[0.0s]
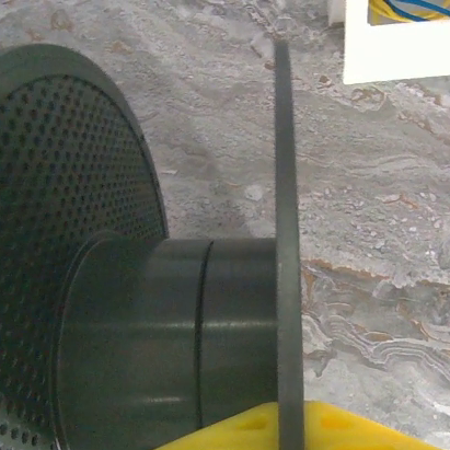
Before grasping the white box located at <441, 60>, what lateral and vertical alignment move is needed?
Correction is 3.4 inches right and 2.8 inches up.
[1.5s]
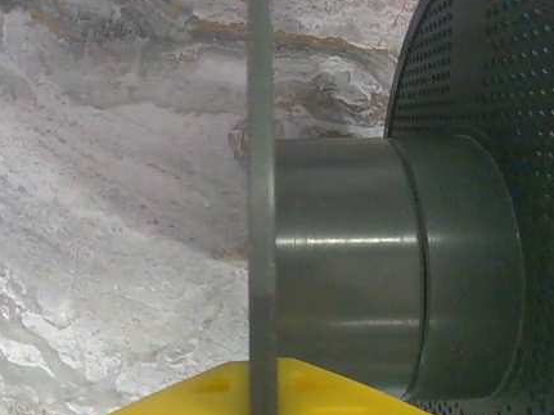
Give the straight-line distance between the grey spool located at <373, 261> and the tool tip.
My estimate: 2.2 inches.
